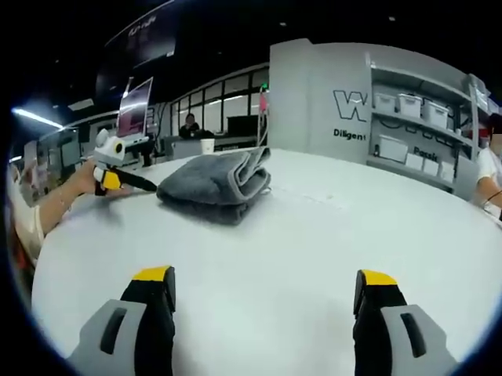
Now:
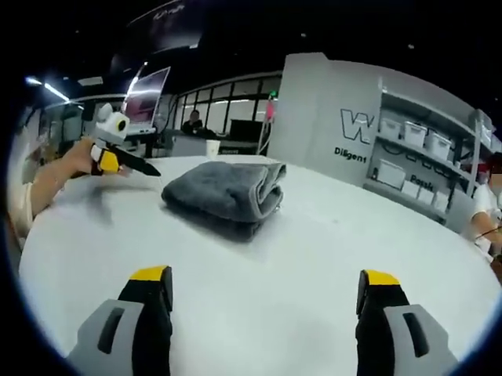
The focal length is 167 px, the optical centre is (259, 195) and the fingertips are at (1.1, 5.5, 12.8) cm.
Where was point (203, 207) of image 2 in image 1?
[190, 197]
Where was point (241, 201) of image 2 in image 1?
[223, 186]
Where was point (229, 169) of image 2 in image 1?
[215, 160]
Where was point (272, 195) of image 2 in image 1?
[256, 177]
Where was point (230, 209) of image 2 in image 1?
[214, 195]
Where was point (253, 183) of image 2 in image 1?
[233, 167]
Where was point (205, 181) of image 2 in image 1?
[192, 174]
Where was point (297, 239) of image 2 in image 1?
[287, 217]
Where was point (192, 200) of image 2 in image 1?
[181, 193]
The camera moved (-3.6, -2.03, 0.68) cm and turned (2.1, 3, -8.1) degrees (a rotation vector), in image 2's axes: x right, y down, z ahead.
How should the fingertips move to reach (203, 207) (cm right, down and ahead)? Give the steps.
Same point in image 1: (190, 197)
Lens distortion: too large to triangulate
Depth by eye ≈ 22.8 cm
Right of the camera ≈ -8.0 cm
Down from the camera ≈ 1.7 cm
Offset = (right, down, depth) - fingertips = (-8.0, 1.7, 22.8) - (1.1, 5.5, 12.8) = (-9.1, -3.8, 10.0) cm
Between the fingers? no
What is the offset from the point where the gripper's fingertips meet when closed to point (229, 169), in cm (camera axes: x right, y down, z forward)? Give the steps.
Same point in image 1: (215, 160)
Lens distortion: too large to triangulate
Depth by eye ≈ 29.2 cm
Right of the camera ≈ -5.4 cm
Down from the camera ≈ -4.7 cm
Offset = (right, down, depth) - fingertips = (-5.4, -4.7, 29.2) - (1.1, 5.5, 12.8) = (-6.5, -10.2, 16.4) cm
Between the fingers? no
